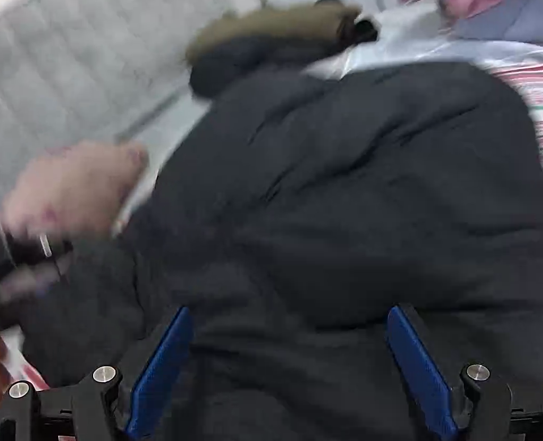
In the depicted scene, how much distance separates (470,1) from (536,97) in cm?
25.1

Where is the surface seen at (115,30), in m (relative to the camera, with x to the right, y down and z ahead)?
(-0.488, -0.569, 0.800)

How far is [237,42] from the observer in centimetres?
76.8

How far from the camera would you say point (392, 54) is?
0.518 metres

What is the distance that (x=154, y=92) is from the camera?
3.017ft

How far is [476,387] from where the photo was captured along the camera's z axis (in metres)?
0.061

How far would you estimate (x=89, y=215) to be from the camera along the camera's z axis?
0.450 meters

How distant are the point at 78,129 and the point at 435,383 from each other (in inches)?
35.70

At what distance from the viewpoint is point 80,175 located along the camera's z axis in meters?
0.455

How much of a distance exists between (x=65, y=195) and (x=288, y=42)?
61.5 centimetres

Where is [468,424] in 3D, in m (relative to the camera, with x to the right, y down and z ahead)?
(0.042, 0.045, 0.052)

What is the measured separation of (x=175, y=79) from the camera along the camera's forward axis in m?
0.983

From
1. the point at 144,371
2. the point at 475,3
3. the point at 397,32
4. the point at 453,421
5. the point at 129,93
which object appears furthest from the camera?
the point at 129,93

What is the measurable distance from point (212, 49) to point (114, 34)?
0.331 meters

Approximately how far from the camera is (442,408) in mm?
61

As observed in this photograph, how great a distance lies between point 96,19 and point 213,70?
0.431m

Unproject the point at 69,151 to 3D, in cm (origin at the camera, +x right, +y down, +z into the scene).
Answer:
(-35.7, -11.8, 49.1)

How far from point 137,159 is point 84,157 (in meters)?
0.128

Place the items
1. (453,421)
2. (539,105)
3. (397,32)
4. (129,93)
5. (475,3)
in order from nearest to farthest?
(453,421)
(539,105)
(475,3)
(397,32)
(129,93)

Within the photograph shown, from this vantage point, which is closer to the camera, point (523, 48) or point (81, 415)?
point (81, 415)

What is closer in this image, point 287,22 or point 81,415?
point 81,415

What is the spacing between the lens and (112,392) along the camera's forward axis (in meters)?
0.069

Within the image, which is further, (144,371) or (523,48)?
(523,48)
